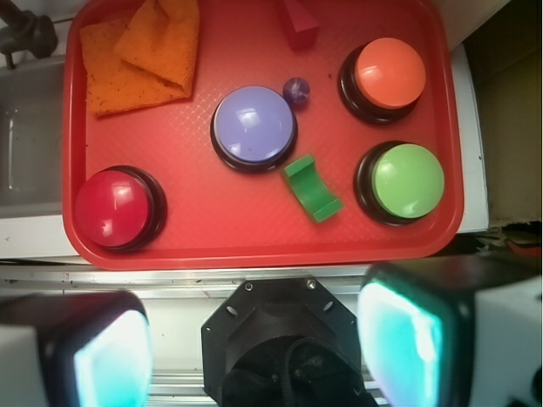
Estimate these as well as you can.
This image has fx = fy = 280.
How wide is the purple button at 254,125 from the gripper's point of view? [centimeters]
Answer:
Close to 7.8 centimeters.
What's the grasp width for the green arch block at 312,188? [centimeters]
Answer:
Somewhere near 3.1 centimeters.
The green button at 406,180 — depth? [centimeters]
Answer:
Somewhere near 25.7 centimeters.
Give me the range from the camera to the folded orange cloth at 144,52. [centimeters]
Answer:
27.5 centimeters or so.
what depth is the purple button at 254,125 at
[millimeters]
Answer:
It's about 258 millimeters away.
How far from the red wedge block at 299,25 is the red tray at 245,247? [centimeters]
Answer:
About 22.8 centimeters apart.
